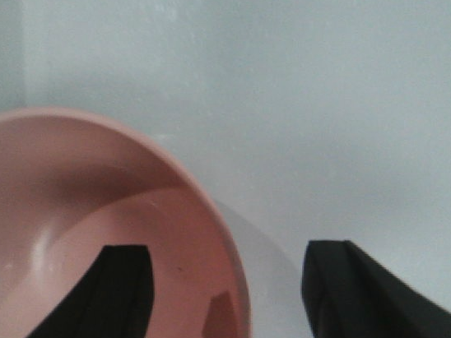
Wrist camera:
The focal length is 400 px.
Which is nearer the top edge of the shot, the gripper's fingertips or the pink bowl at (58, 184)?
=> The pink bowl at (58, 184)
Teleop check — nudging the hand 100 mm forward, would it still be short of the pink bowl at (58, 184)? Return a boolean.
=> False
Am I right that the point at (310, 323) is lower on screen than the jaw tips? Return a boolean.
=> True
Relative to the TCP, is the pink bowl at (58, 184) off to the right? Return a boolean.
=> False
